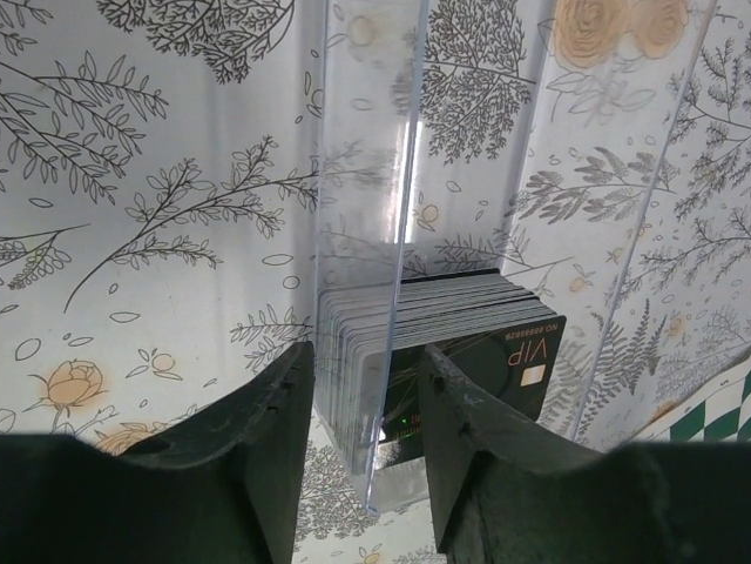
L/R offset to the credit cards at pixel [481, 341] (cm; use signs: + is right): 4.2
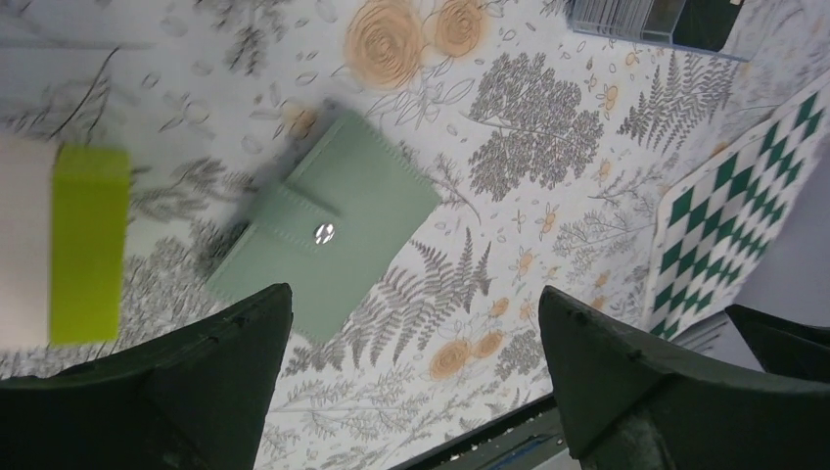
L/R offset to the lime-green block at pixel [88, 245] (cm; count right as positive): -10.4
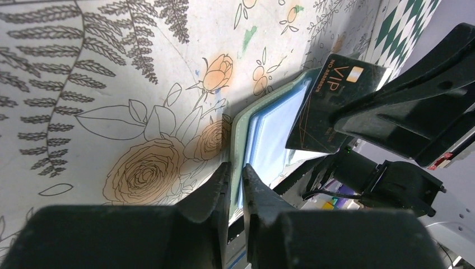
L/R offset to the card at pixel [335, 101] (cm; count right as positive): 7.6
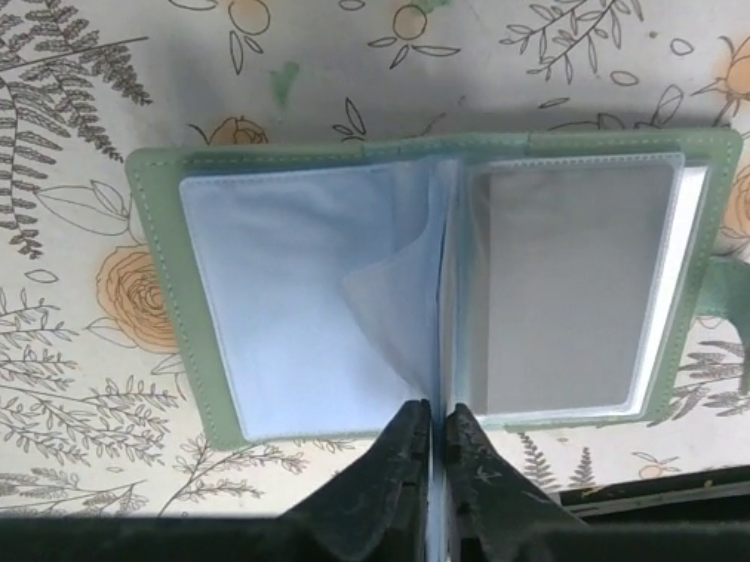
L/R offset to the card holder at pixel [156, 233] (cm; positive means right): -8.2
